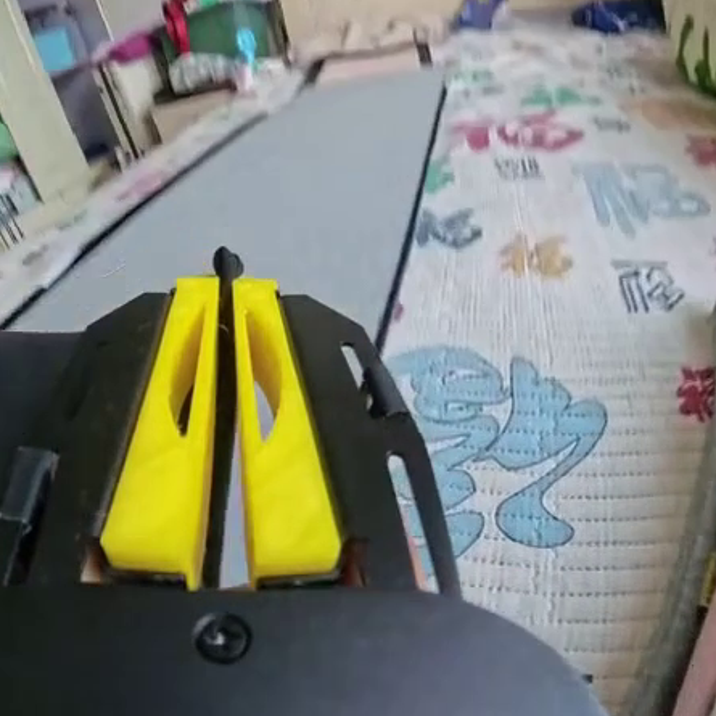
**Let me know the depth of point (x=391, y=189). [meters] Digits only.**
0.640

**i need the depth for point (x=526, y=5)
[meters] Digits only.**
1.924

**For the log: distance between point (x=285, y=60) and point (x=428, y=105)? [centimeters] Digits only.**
157.7

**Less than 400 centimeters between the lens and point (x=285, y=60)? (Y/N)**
Y

